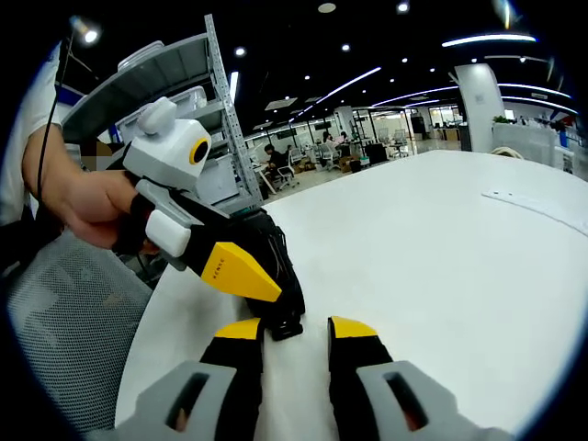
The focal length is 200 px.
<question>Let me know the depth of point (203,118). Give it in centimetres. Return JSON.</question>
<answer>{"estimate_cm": 85.2}</answer>
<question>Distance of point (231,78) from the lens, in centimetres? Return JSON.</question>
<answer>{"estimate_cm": 241.7}</answer>
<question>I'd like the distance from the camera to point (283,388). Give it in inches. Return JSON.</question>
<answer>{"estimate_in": 3.7}</answer>
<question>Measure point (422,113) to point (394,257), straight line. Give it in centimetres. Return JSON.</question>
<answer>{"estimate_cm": 708.2}</answer>
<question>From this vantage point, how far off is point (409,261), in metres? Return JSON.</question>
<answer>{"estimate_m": 0.168}</answer>
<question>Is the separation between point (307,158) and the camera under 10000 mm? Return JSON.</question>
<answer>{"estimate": true}</answer>
